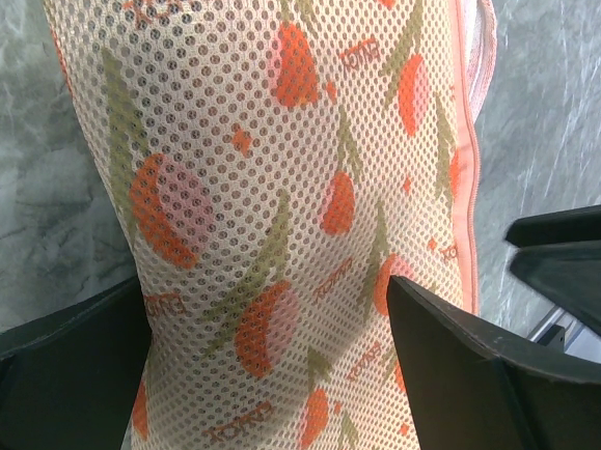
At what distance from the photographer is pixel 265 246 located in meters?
0.112

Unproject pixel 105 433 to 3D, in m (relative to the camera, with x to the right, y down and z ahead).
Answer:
(-0.052, 0.055, 0.104)

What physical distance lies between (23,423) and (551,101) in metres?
0.404

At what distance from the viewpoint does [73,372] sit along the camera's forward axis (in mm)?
88

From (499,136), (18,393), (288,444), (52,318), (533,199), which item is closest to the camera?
(18,393)

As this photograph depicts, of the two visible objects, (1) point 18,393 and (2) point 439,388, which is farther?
(2) point 439,388

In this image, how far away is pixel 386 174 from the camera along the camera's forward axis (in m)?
0.143

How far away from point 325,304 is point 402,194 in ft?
0.166

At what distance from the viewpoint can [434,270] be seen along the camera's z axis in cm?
16.7

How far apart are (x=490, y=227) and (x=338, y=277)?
0.739 feet

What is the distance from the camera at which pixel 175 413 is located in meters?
0.117

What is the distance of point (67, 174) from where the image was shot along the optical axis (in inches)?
5.08

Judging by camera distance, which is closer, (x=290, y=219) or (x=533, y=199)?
(x=290, y=219)

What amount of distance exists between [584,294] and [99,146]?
0.177m

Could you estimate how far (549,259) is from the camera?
0.524 ft

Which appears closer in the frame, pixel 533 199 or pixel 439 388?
pixel 439 388

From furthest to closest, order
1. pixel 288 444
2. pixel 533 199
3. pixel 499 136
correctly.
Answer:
pixel 533 199
pixel 499 136
pixel 288 444

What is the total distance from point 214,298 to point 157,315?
0.017 meters

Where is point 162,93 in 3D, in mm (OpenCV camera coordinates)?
(-32, -30, 92)

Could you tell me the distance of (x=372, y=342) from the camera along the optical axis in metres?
0.159

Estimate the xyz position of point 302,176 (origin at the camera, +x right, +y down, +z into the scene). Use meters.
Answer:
(0.001, -0.014, 0.116)

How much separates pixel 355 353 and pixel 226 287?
6.8 cm

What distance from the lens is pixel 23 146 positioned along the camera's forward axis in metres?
0.120
